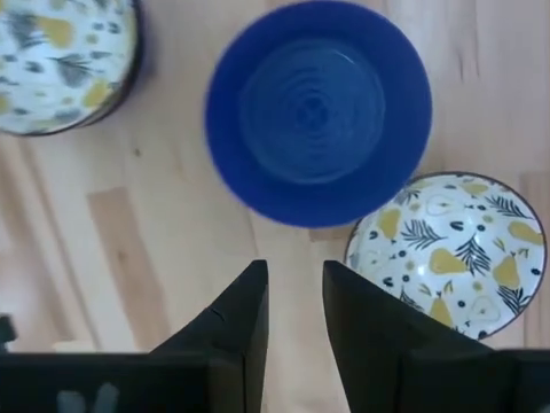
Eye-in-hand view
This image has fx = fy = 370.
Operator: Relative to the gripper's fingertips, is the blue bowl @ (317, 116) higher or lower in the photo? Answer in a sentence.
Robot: The blue bowl @ (317, 116) is higher in the photo.
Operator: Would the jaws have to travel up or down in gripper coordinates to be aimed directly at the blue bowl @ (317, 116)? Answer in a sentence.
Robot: For pointing at the blue bowl @ (317, 116), the required vertical shift in the tool frame is up.
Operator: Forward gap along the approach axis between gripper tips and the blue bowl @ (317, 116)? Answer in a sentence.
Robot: Counting only the direction the gripper points, the blue bowl @ (317, 116) is ahead of the jaw tips by 0.145 m.
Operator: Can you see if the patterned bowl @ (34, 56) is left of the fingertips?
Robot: yes
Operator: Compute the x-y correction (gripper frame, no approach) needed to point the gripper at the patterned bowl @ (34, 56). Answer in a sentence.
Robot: The alignment correction needed for the patterned bowl @ (34, 56) in the gripper frame is 0.166 m to the left and 0.064 m up.
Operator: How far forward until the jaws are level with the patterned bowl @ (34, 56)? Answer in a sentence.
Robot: The axial distance from the jaws to the patterned bowl @ (34, 56) is 0.180 m.
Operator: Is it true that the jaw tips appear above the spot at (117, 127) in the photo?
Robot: No.
